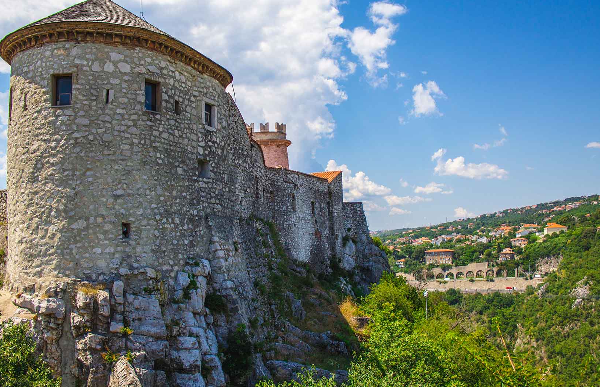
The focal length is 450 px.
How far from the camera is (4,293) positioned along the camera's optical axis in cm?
1322

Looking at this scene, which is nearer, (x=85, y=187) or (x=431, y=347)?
(x=85, y=187)

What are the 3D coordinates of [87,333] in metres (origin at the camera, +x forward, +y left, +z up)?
(11.83, 5.68, -3.75)

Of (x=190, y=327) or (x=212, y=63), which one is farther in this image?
(x=212, y=63)

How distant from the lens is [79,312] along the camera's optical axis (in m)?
11.9

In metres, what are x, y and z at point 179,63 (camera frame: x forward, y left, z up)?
(15.12, 4.07, 4.40)

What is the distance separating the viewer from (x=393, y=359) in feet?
55.2

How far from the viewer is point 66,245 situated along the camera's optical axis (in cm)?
1269

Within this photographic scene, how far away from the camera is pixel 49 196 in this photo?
42.7 ft

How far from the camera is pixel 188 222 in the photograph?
14.9m

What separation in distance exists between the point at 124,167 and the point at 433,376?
12.8 meters

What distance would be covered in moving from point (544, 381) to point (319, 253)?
71.4ft

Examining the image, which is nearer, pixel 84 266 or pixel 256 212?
pixel 84 266

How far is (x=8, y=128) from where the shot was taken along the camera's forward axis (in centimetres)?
1455

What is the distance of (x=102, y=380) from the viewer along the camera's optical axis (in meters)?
11.5

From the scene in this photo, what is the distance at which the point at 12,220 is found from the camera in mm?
13923

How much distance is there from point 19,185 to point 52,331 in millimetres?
4759

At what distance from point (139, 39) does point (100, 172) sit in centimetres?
431

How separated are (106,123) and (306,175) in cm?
1990

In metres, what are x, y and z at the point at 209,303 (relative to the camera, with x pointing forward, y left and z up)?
(14.82, 3.02, -3.67)

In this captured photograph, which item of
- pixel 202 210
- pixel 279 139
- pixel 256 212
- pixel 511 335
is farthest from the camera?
pixel 511 335

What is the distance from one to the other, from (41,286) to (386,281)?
2561 centimetres

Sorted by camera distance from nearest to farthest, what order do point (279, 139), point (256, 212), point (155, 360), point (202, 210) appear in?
point (155, 360) → point (202, 210) → point (256, 212) → point (279, 139)
